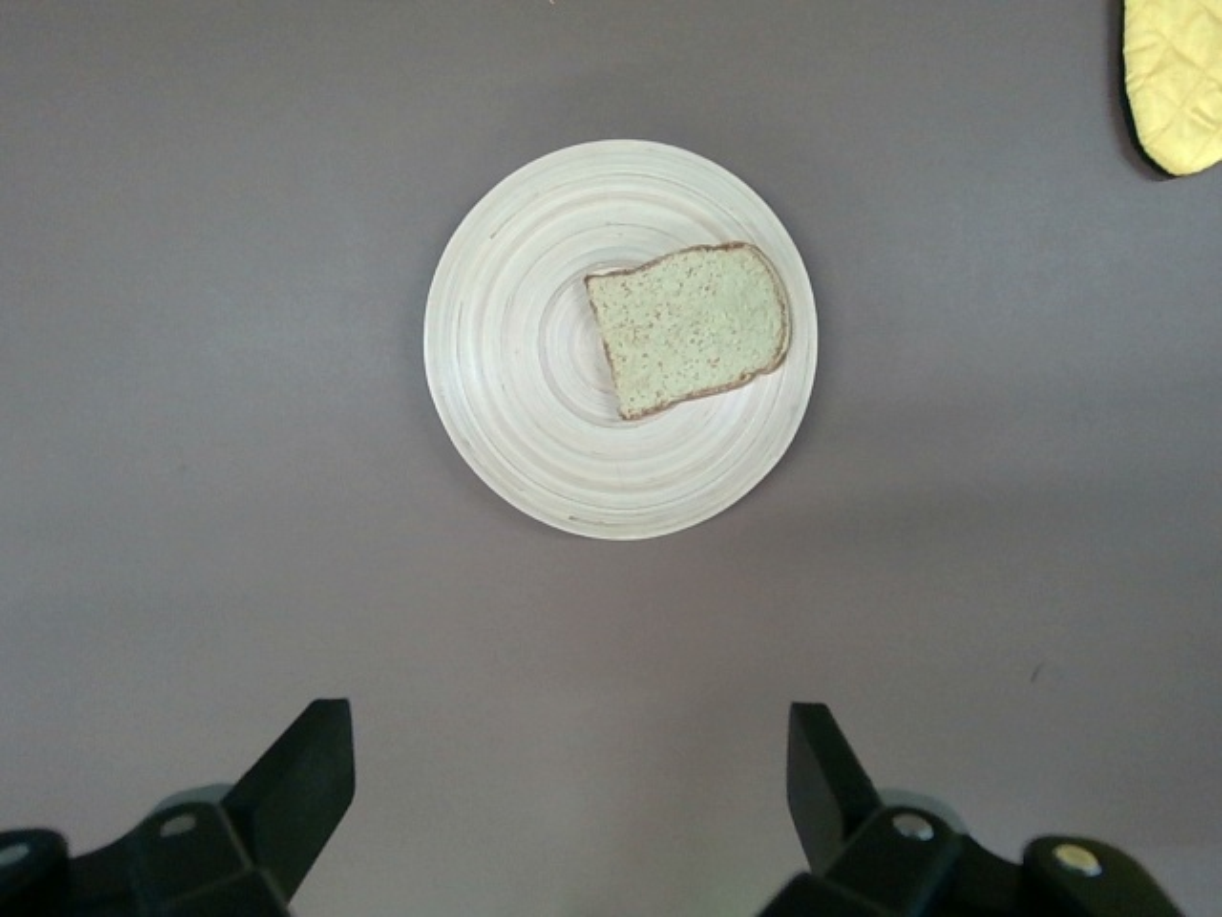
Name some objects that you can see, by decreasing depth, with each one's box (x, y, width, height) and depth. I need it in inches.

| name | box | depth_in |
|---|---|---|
| round white plate | [424, 139, 393, 400] | 23.5 |
| bread slice | [584, 243, 206, 177] | 22.2 |

